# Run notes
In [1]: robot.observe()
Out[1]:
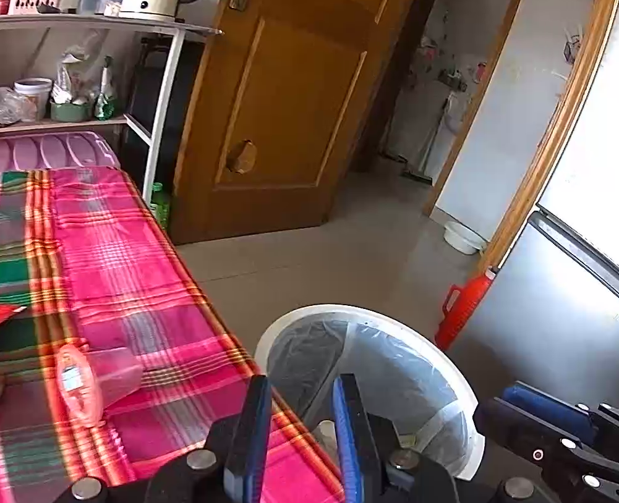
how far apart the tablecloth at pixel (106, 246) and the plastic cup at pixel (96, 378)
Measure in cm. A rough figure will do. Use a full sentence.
The distance of the tablecloth at pixel (106, 246) from the plastic cup at pixel (96, 378) is about 18 cm.
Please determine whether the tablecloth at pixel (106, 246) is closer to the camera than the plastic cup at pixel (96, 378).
No
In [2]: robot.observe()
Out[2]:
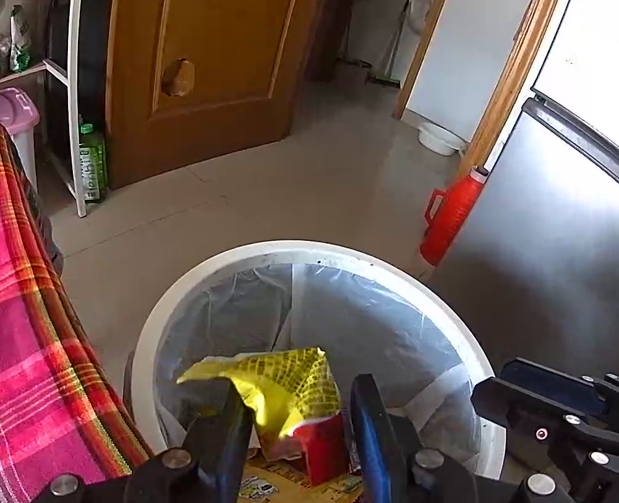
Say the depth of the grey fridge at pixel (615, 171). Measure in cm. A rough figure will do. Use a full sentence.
Along the camera's viewing axis, the grey fridge at pixel (615, 171) is 40 cm out.
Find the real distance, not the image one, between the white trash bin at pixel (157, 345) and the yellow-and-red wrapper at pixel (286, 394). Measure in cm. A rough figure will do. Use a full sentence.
The yellow-and-red wrapper at pixel (286, 394) lies at a distance from the white trash bin at pixel (157, 345) of about 13 cm.
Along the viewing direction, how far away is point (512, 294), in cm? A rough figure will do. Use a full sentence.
Along the camera's viewing axis, point (512, 294) is 58 cm out.
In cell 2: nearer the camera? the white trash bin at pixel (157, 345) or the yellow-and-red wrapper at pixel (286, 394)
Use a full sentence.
Between the white trash bin at pixel (157, 345) and the yellow-and-red wrapper at pixel (286, 394), the one that comes first in depth is the yellow-and-red wrapper.
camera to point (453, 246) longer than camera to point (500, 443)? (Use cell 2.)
Yes
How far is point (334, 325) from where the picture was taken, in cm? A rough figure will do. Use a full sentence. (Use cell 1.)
The depth of point (334, 325) is 42 cm.
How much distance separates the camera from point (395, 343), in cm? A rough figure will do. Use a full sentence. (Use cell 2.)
Point (395, 343) sits 31 cm from the camera.
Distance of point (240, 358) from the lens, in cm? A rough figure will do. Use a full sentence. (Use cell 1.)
The distance between the lens and point (240, 358) is 26 cm.
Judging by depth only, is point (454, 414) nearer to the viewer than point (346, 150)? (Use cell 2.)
Yes
